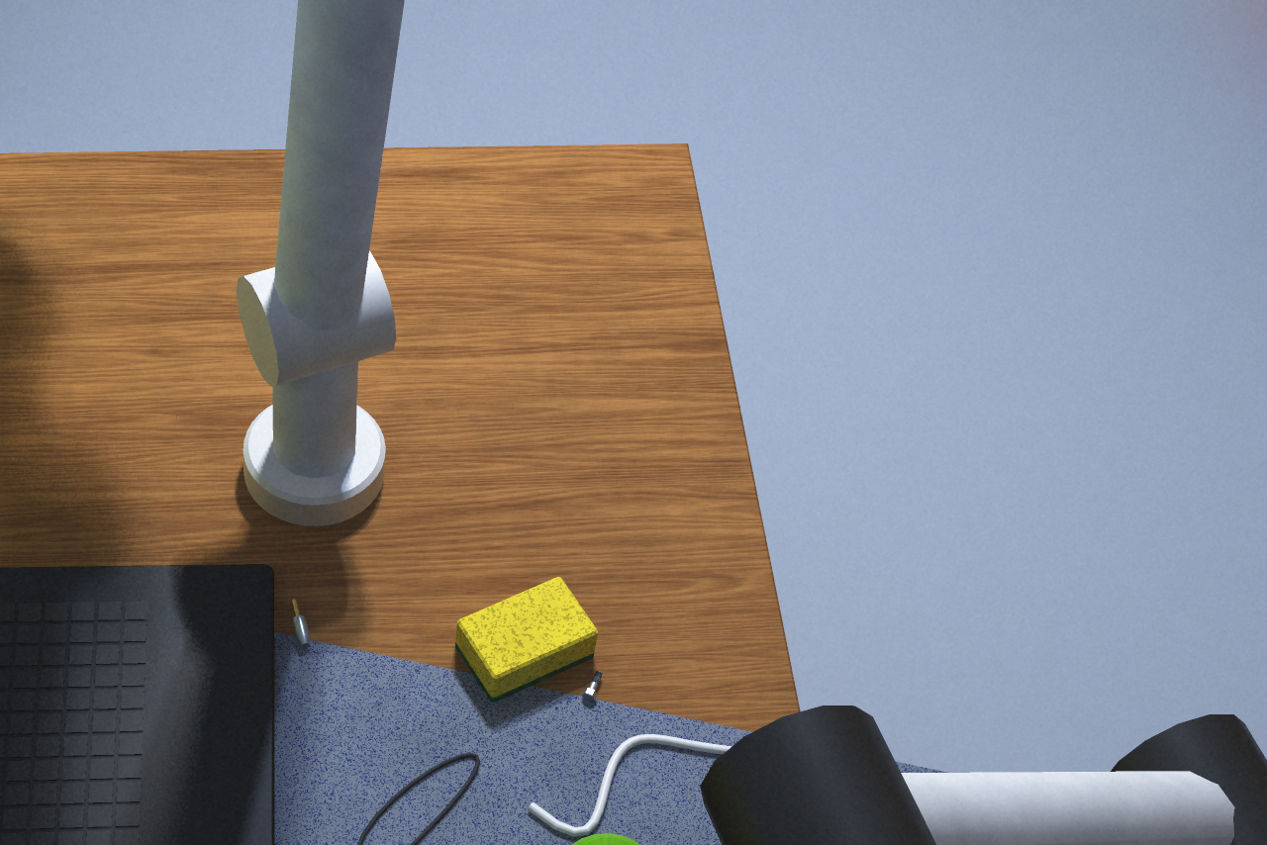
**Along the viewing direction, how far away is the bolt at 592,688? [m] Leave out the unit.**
1.80

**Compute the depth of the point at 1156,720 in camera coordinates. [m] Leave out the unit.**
2.58

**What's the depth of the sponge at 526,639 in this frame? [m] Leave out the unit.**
1.78

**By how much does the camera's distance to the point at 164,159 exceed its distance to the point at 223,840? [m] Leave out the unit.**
0.41

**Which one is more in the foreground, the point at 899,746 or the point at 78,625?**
point at 78,625

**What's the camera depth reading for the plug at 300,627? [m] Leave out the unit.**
1.80

